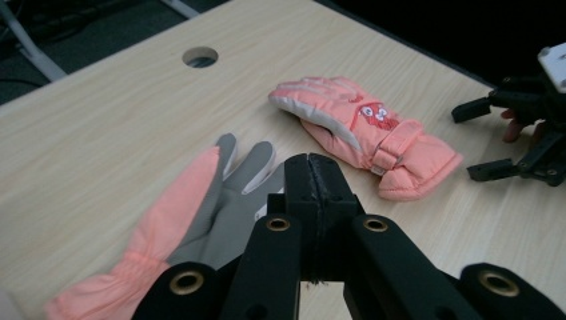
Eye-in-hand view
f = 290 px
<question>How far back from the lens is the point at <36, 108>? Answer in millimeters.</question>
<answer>The camera is 329 millimeters from the point at <36, 108>.</answer>
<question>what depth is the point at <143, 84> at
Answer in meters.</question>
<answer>I'd say 0.364 meters.</answer>
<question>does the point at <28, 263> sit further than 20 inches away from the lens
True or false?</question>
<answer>False</answer>
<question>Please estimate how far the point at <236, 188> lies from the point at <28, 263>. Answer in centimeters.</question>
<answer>Around 18.0 centimeters, point to point.</answer>
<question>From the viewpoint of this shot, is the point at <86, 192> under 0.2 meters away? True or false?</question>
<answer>False</answer>
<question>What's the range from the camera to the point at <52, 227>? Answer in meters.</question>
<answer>I'd say 0.255 meters.</answer>
